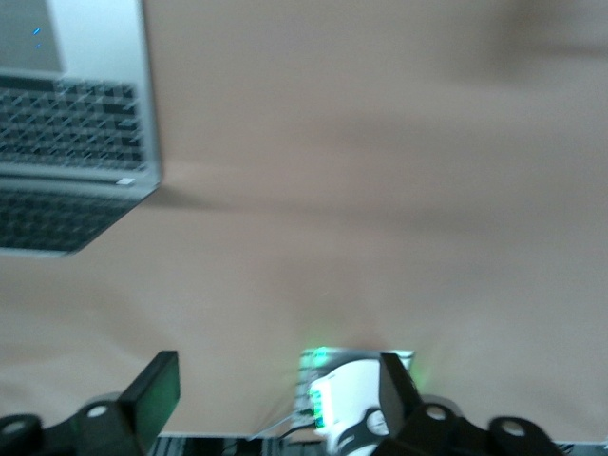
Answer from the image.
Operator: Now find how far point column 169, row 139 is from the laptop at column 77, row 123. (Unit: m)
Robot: My estimate is 0.101 m.
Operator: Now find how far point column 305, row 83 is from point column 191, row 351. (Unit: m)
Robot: My estimate is 0.466 m.
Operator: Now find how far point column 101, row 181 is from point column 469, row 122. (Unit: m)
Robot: My estimate is 0.457 m.
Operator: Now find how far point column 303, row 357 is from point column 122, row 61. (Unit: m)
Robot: My estimate is 0.511 m.
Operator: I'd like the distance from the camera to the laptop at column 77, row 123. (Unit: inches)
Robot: The laptop at column 77, row 123 sits about 16.3 in away.
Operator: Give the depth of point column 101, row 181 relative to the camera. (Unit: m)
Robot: Point column 101, row 181 sits about 0.451 m away.
